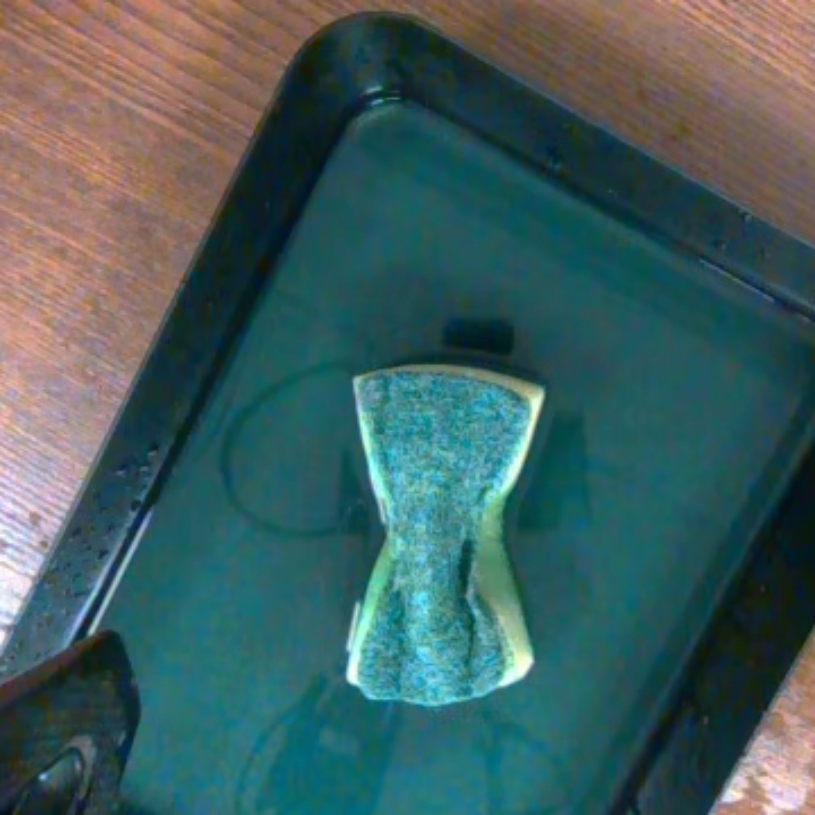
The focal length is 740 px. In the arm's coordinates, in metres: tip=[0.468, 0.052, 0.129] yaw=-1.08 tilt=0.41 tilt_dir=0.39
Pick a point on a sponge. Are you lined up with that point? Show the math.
Sponge: pixel (447, 417)
Spot straight below the gripper: (480, 512)
Error right in the image ≈ -0.010 m
Error up in the image ≈ 0.027 m
Image right, in the arm's axes = (cos(yaw), sin(yaw)) = (cos(-1.08), sin(-1.08)) = (0.471, -0.882)
Image up, in the arm's axes = (-sin(yaw), cos(yaw)) = (0.882, 0.471)
Move = error right * image right + error up * image up = -0.010 * (0.471, -0.882) + 0.027 * (0.882, 0.471) = (0.019, 0.022) m
Target = tip + move = (0.468, 0.052) + (0.019, 0.022) = (0.487, 0.074) m
Length of the move = sqrt(0.019^2 + 0.022^2) = 0.029 m
Lined up (within 0.02 m)? 0.029 >= 0.02, so no
